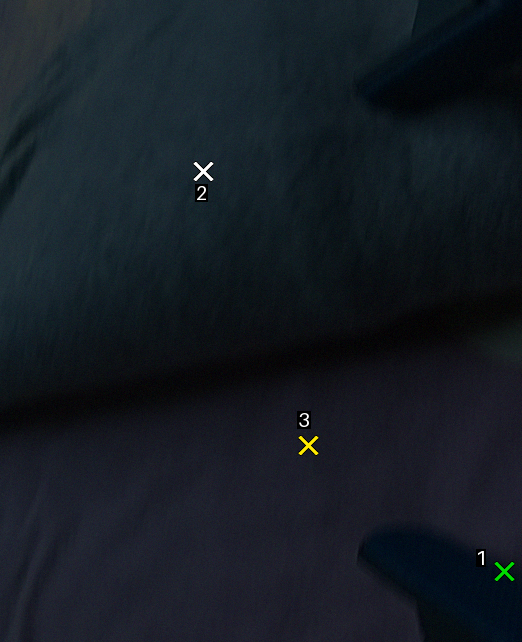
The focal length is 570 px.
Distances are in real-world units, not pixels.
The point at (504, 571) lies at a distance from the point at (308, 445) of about 6.1 cm.
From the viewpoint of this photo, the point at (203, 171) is 13.7 cm away.
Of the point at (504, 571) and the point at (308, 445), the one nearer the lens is the point at (504, 571).
